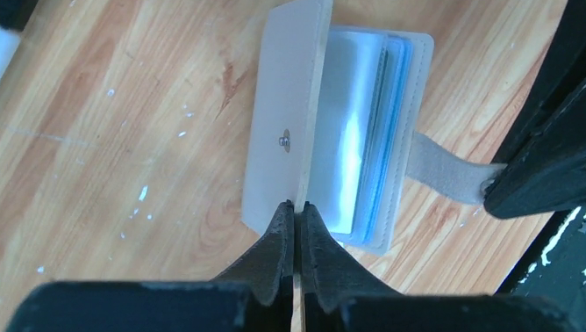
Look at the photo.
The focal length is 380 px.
<question>Do you think the spot at pixel (x=50, y=106) or the spot at pixel (x=572, y=82) is closer to the camera?</question>
<answer>spot at pixel (x=572, y=82)</answer>
<question>Do you think the spot at pixel (x=360, y=169) or the spot at pixel (x=129, y=56) is closer to the camera?</question>
<answer>spot at pixel (x=360, y=169)</answer>
<question>Estimate how far the spot at pixel (x=50, y=106) lies from the spot at pixel (x=360, y=169) in the physical scene. In inches, please. Number only.</question>
<answer>6.2</answer>
<question>Distance between the spot at pixel (x=572, y=82) and the spot at pixel (x=76, y=119) please
In inches, please. Number only.</question>
<answer>8.1</answer>
<question>Checking: how far is the spot at pixel (x=124, y=201) from my camera right now (inches)? Number only.</question>
<answer>8.0</answer>
<question>depth of the spot at pixel (x=76, y=119)
In inches, please. Number only.</question>
<answer>7.6</answer>
<question>Is the gap between the camera and the spot at pixel (x=536, y=16) smaller than 4 inches? Answer yes or no.</question>
<answer>no</answer>
<question>The spot at pixel (x=124, y=201) is how far from the spot at pixel (x=536, y=16) (inches)? Number only.</question>
<answer>9.7</answer>
